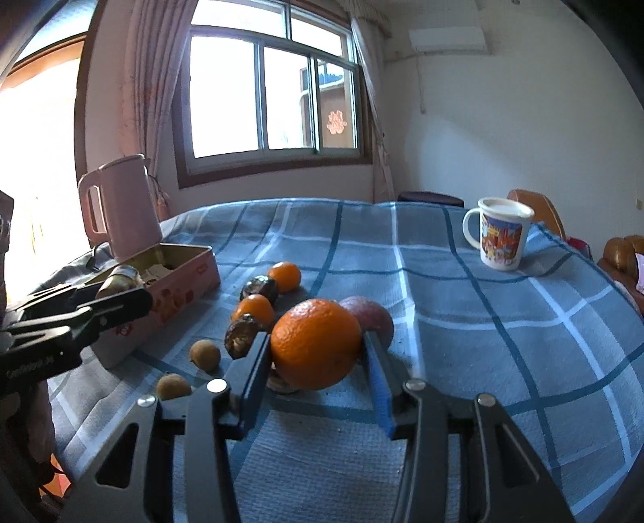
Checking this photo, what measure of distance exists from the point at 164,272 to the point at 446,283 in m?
0.42

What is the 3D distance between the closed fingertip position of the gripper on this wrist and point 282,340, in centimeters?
3.0

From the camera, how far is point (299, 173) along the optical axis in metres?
1.68

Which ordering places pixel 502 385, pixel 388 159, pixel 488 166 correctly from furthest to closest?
pixel 388 159, pixel 488 166, pixel 502 385

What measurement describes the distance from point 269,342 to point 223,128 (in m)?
1.57

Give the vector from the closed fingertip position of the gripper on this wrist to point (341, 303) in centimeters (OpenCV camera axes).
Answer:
(1.9, -1.6, 5.0)

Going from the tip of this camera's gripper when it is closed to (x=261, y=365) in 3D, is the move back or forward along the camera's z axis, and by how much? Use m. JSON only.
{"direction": "back", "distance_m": 0.039}

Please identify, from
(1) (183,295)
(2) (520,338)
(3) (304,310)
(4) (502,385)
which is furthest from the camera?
(1) (183,295)

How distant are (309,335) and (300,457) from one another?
7.9cm

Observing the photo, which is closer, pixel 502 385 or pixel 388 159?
pixel 502 385

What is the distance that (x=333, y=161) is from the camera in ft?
6.22

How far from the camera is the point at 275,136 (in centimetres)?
155.4

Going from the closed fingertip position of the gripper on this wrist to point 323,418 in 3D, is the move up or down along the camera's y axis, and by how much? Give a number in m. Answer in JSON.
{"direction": "down", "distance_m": 0.054}

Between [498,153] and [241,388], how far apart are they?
2565 mm

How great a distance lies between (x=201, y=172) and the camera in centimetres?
116.4

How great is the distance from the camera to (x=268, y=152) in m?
1.50

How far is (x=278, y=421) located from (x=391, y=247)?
328 millimetres

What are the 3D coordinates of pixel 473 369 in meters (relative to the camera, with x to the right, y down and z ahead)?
(0.126, 0.075, 0.155)

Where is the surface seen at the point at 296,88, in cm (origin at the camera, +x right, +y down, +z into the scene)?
(-14.2, -146.0, 151.3)

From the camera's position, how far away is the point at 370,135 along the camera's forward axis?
2.15m

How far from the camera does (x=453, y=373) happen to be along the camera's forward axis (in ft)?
0.51

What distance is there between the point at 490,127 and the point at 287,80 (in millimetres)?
1830

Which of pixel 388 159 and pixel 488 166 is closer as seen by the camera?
pixel 488 166

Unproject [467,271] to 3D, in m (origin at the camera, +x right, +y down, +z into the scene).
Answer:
(0.219, -0.006, 0.305)

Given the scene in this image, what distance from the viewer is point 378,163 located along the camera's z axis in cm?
226.7

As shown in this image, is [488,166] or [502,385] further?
[488,166]

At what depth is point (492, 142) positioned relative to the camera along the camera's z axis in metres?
1.57
